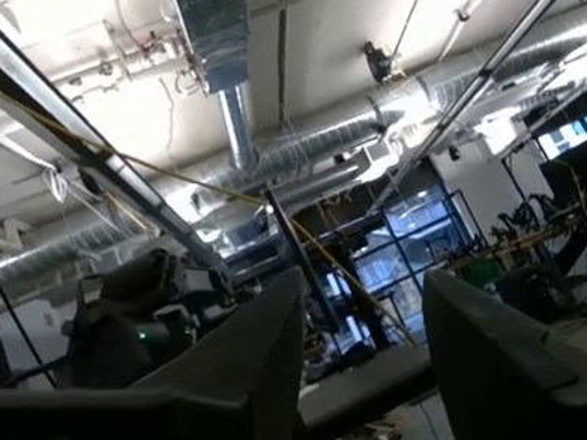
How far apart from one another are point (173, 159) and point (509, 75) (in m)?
3.256

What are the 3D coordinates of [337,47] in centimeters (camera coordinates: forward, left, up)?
(367.6, -33.6, 132.2)

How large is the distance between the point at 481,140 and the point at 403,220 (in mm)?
1277

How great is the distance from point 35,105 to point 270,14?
5.411 ft

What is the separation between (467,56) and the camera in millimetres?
4422

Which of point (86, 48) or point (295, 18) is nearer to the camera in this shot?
point (86, 48)

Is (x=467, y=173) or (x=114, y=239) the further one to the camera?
(x=467, y=173)

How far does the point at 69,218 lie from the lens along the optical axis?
4.159m

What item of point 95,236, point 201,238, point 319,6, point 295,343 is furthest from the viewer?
point 201,238

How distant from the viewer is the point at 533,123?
17.200 feet

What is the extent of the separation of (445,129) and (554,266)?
1.728m

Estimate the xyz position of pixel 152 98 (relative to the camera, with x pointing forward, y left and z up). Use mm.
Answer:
(3237, 923, 801)

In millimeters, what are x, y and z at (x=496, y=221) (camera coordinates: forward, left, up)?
(5081, -2166, -17)

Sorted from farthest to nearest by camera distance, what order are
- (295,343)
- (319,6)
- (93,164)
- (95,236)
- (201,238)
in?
(201,238) → (95,236) → (319,6) → (93,164) → (295,343)

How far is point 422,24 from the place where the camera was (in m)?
3.832

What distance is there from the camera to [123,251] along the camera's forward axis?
4.608 m

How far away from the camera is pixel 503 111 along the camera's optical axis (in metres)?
5.314

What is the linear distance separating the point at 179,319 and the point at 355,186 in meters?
5.029

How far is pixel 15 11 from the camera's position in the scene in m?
2.312

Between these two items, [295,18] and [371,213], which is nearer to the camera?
[295,18]

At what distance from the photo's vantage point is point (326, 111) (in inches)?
176.01

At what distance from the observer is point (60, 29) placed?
8.209ft

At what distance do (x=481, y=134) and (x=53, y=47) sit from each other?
435.7cm
